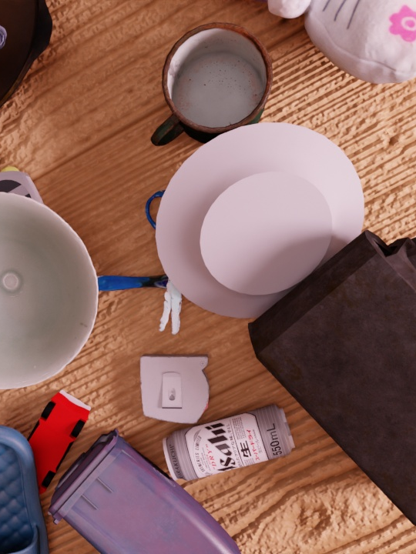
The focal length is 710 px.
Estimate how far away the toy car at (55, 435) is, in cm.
64.4
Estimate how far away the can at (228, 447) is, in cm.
61.0
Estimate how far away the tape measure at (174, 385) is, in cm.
62.7
